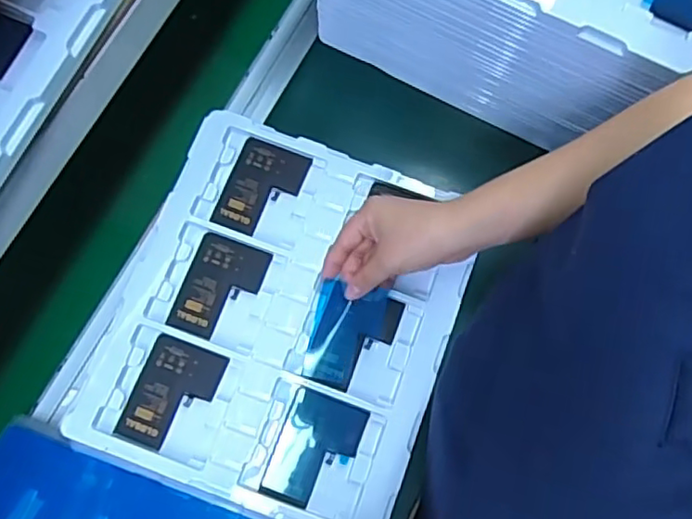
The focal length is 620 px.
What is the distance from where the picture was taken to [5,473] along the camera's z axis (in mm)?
505

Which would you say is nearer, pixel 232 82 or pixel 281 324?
pixel 281 324

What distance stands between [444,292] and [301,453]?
18.6 cm

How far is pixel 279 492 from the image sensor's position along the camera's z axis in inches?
20.07

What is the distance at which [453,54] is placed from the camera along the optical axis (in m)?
0.561

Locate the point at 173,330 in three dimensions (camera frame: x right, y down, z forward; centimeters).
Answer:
(-15.0, 6.2, 53.8)

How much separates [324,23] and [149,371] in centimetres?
37.4

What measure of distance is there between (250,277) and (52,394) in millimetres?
205

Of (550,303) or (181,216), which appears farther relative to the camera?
(181,216)

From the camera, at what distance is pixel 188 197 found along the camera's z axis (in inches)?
22.26

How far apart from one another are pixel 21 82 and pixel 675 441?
377 mm

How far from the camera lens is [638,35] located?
46.0 cm

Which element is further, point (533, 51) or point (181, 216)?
point (181, 216)

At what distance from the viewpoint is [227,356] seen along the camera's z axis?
535 mm

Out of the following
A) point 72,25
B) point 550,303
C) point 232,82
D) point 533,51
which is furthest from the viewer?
point 232,82

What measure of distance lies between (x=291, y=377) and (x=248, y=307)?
7.3 centimetres

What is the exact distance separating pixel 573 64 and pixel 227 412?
401 millimetres

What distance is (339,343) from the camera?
54.0 centimetres

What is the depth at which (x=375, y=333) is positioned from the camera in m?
0.547

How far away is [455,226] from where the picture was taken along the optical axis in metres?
0.457

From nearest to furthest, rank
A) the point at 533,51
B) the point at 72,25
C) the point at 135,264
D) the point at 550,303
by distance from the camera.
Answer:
the point at 550,303, the point at 72,25, the point at 533,51, the point at 135,264

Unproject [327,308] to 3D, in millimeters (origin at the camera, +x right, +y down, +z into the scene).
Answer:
(-16, 43, 545)

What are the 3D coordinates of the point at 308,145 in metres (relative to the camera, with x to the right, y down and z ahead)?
(-0.035, -0.107, 0.581)
